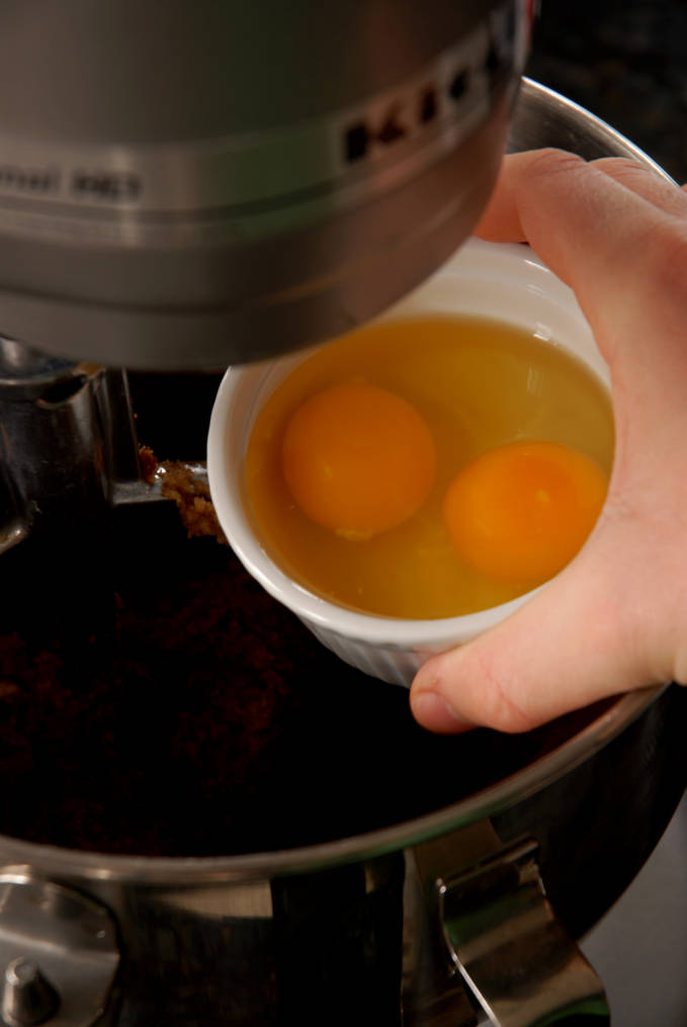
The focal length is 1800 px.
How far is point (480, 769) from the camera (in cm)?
39.3
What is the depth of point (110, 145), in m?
0.23
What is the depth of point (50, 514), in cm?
35.2
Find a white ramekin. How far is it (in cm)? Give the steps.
Position in the image: (254, 384)
Opposite edges: (290, 609), (516, 246)
Apparent size = √((516 − 290)² + (609 − 246)²) = 428 px
Actual size ≈ 9.1 cm
Distance from the camera = focal length × actual size ÷ apparent size = 1800 × 9.1 ÷ 428 = 38.3 cm
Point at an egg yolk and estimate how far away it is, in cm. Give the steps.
Position in the image: (524, 509)
Opposite edges: (454, 542), (604, 475)
Apparent size = √((604 − 454)² + (542 − 475)²) = 164 px
Actual size ≈ 3.5 cm
Distance from the camera = focal length × actual size ÷ apparent size = 1800 × 3.5 ÷ 164 = 38.4 cm
